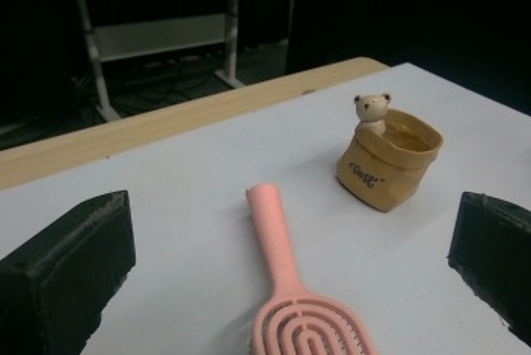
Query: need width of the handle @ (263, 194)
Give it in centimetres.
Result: That'd be about 2.3 cm.
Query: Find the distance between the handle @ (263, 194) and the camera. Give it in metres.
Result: It's 0.285 m away.
